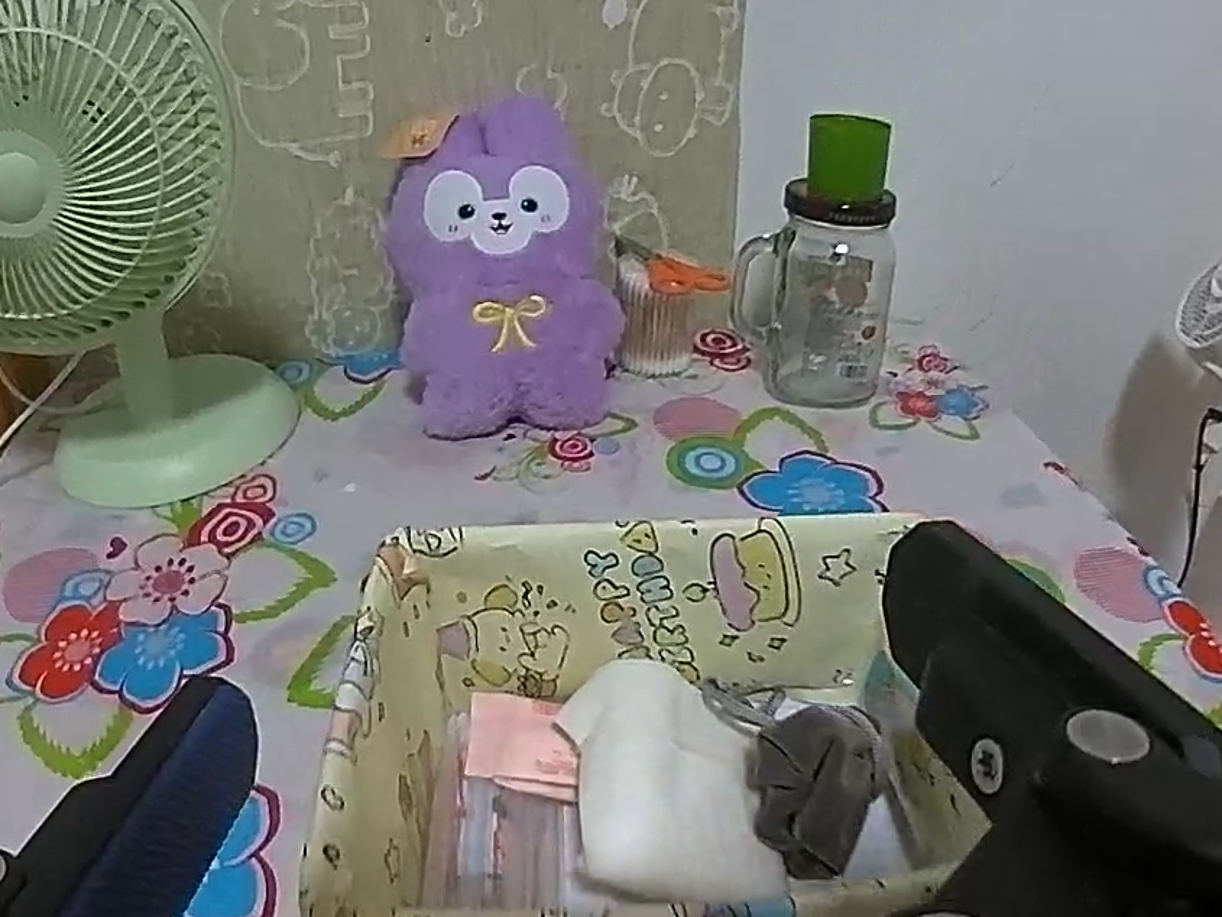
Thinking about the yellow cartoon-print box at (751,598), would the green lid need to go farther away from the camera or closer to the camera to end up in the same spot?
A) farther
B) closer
B
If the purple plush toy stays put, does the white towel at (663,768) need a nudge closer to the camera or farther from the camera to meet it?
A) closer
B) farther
B
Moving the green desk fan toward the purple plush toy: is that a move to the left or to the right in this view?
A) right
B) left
A
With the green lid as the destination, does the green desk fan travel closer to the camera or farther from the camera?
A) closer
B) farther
B
